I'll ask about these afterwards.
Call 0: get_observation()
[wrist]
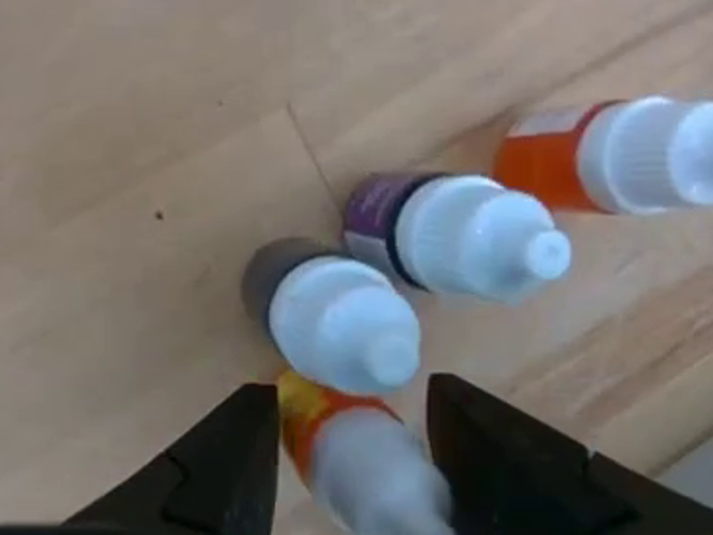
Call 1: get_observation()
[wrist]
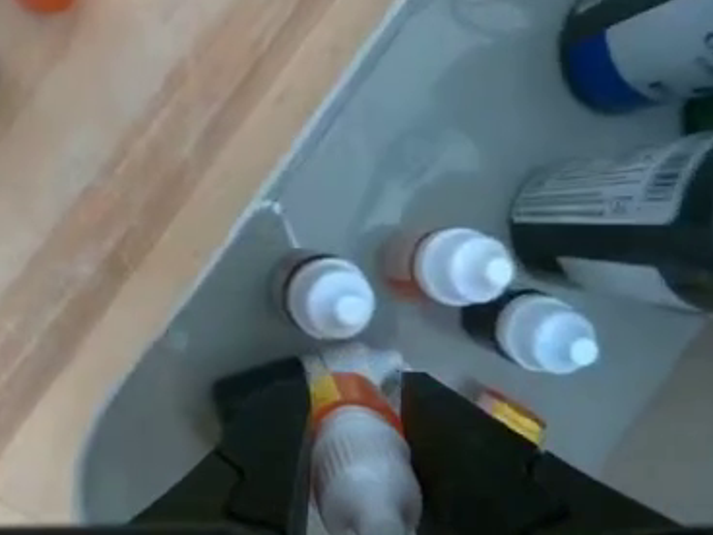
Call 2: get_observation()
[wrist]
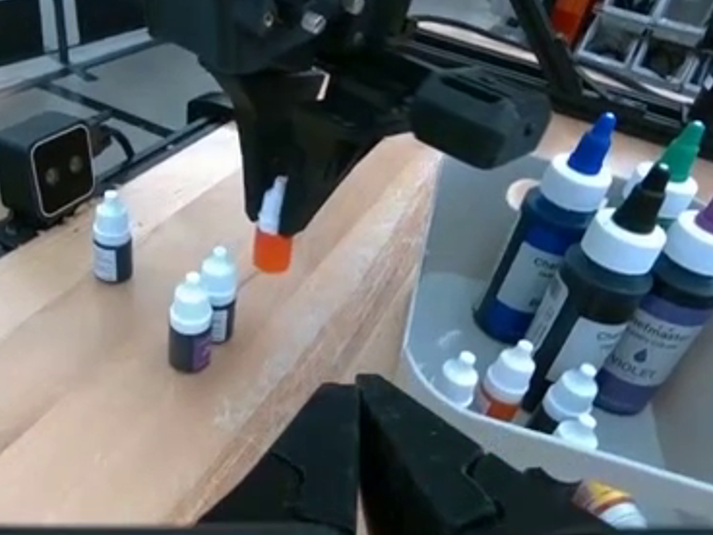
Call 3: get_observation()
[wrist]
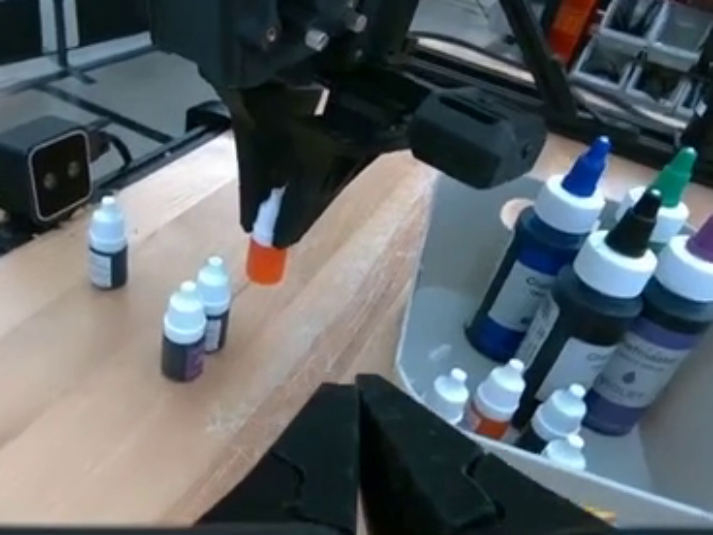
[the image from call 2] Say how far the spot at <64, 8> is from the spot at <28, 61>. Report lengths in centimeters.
25.9 cm

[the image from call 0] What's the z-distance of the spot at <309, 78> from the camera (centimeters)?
11.0 cm

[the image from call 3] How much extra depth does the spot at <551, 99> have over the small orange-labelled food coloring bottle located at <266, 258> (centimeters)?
33.7 cm

